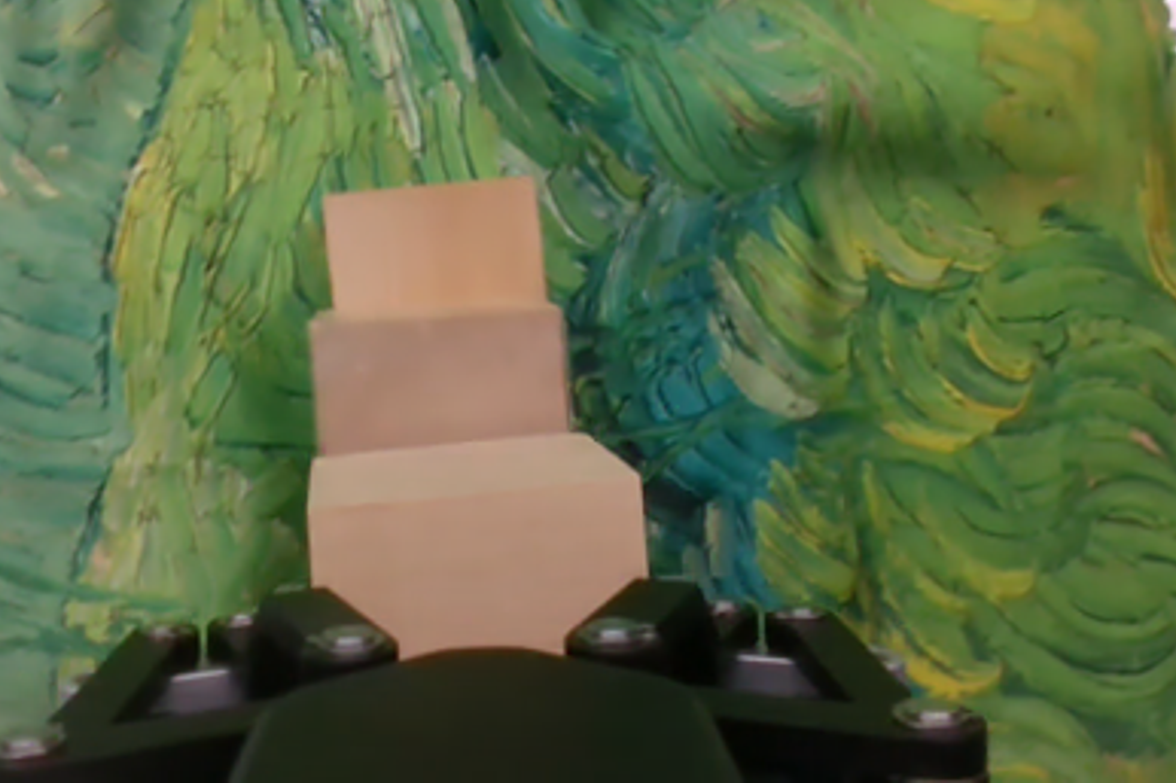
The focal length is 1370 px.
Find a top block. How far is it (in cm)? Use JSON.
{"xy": [431, 245], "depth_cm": 36.4}
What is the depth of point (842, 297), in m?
0.43
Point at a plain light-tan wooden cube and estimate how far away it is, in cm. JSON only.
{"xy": [440, 376], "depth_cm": 30.5}
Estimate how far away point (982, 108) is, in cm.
42.9
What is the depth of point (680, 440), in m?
0.43
